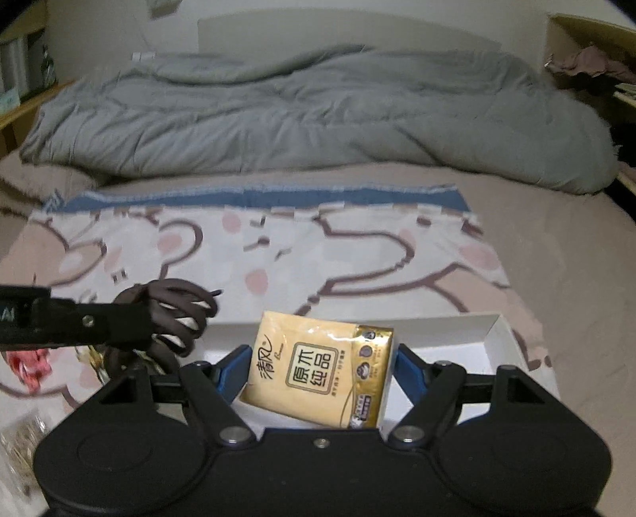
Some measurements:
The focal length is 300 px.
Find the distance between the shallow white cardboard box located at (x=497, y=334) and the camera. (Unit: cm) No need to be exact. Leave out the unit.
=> 27
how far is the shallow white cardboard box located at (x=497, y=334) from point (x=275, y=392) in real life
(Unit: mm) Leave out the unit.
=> 252
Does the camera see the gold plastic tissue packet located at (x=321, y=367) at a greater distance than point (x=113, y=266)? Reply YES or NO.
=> NO
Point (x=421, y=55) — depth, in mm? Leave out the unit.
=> 702
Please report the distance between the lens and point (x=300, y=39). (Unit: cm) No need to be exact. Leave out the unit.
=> 81
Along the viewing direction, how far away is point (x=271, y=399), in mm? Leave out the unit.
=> 115
